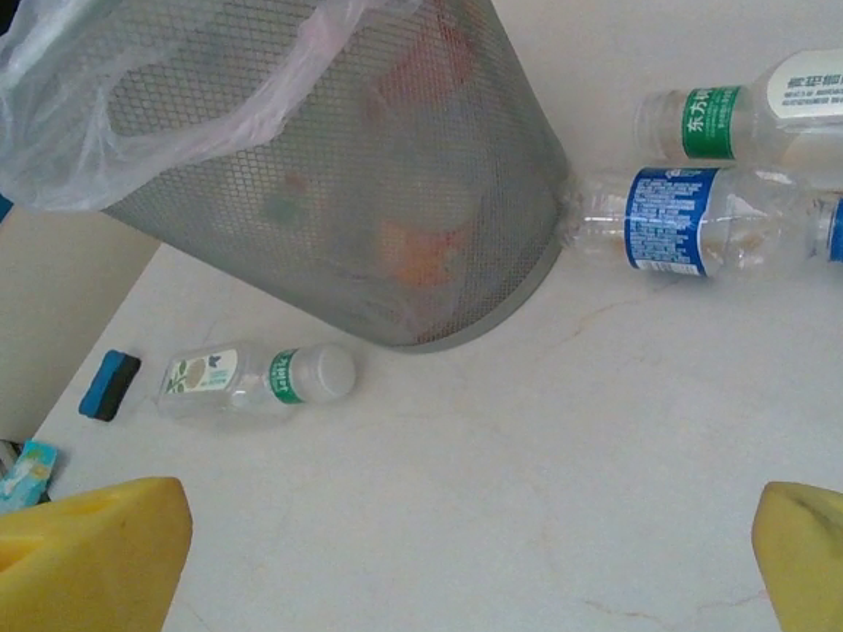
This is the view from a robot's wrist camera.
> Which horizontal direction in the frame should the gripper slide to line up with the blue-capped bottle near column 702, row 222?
right
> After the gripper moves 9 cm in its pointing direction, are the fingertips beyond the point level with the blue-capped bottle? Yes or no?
no
